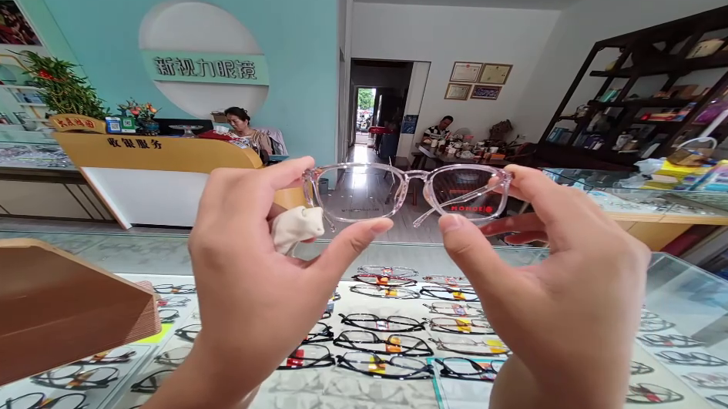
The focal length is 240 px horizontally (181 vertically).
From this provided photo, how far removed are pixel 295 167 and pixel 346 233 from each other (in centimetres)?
5.8

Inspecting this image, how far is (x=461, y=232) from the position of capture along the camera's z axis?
13.6cm

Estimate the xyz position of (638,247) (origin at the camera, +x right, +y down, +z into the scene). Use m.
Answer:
(0.128, 0.027, 0.114)

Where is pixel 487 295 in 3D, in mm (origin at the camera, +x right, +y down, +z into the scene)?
(64, 62, 119)

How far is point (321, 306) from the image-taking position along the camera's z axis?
4.81 inches

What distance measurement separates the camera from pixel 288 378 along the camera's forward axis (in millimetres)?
450

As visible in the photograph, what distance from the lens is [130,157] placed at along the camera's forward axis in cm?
173.9

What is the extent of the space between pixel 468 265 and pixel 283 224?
0.101m

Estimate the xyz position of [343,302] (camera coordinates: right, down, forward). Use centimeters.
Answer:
(-6.0, 38.8, 66.8)

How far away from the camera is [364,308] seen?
0.659m

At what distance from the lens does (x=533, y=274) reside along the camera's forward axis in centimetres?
11.9

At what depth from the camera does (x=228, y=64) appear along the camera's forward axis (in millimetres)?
2677

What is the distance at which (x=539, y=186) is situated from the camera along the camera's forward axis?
0.149m

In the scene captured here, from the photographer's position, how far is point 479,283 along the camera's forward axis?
0.398 feet
